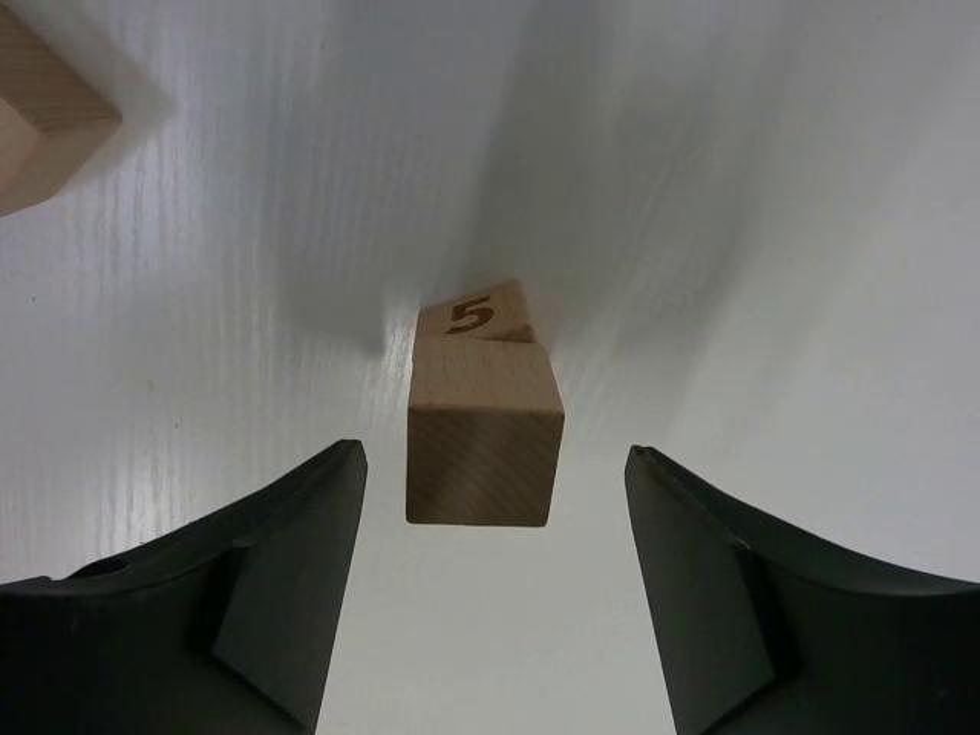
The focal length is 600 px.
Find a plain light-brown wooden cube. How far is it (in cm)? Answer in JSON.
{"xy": [484, 401], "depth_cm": 11.5}
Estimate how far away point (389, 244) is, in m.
0.15
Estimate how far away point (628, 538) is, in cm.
21.0
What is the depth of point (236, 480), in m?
0.19
